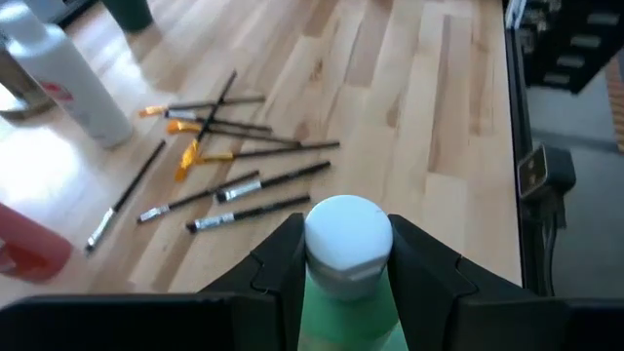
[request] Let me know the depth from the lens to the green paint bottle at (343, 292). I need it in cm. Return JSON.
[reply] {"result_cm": 10}
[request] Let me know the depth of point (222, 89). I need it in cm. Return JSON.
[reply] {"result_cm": 45}
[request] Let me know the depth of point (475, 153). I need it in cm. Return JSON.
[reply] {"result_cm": 37}
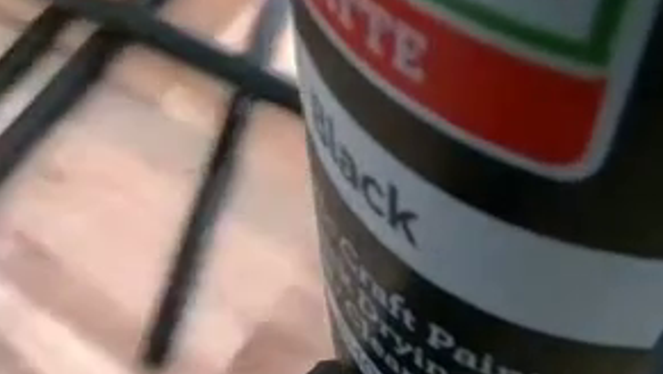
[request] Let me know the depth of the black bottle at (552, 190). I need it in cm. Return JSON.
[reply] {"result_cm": 4}
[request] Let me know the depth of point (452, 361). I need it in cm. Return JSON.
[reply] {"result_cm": 6}
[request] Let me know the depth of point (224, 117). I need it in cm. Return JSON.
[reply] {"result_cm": 16}
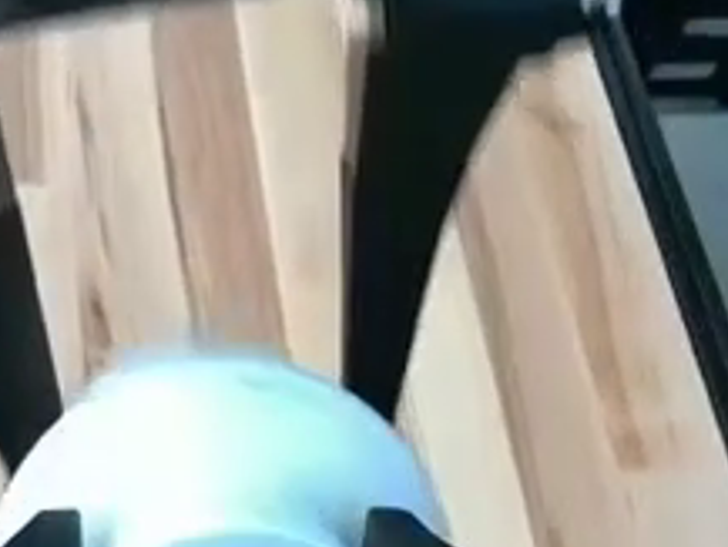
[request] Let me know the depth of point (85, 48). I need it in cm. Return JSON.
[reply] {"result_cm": 53}
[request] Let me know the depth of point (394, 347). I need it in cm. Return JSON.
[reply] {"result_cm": 18}
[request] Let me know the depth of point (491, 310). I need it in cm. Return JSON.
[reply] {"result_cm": 51}
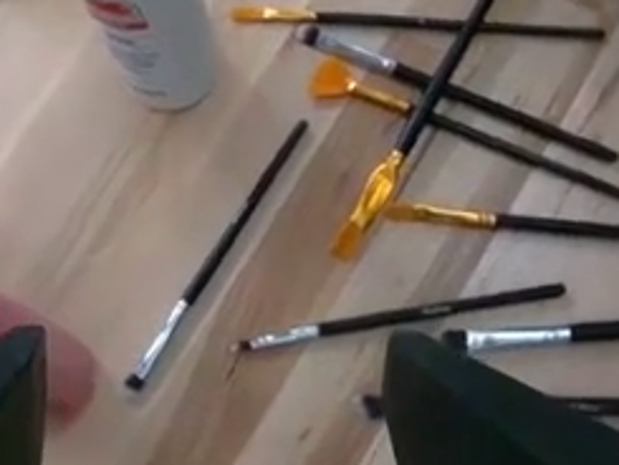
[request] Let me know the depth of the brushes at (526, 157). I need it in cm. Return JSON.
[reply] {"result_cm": 39}
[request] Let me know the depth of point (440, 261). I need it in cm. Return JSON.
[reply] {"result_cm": 38}
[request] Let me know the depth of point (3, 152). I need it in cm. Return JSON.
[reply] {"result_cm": 40}
